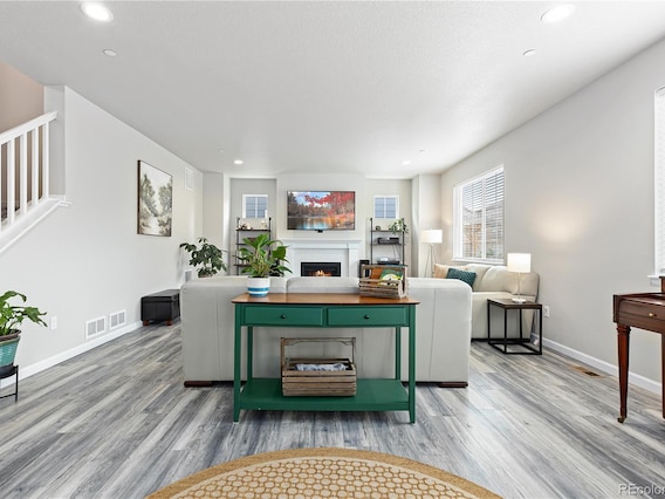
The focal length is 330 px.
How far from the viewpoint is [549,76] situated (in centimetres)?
311

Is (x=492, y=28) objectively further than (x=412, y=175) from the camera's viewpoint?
No

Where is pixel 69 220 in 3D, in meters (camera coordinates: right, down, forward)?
(-2.67, -0.29, 3.23)

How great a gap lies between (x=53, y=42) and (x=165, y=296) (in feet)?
10.2

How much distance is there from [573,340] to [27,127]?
565cm

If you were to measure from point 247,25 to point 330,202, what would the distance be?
4.76 meters

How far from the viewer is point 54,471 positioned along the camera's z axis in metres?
1.57

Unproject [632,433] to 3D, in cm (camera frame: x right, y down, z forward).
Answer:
(179, 110, 204)

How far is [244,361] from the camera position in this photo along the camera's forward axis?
100 inches

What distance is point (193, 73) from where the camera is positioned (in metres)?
2.95

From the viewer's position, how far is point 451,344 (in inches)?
105

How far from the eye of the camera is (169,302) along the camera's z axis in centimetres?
458

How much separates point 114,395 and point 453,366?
263 centimetres

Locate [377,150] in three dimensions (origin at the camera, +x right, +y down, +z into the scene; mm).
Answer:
(728, -1620, 5409)

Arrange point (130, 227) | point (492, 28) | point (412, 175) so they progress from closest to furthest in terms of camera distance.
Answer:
point (492, 28)
point (130, 227)
point (412, 175)

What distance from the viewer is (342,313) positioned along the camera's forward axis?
6.83 ft

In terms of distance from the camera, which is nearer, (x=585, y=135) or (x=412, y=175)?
(x=585, y=135)

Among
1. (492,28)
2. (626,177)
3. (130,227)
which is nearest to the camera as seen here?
(492,28)

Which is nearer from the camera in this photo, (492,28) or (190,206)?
(492,28)

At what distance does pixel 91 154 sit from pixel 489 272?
16.8ft

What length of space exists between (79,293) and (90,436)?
2.04 m

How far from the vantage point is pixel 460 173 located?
6.19 meters

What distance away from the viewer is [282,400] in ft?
6.80
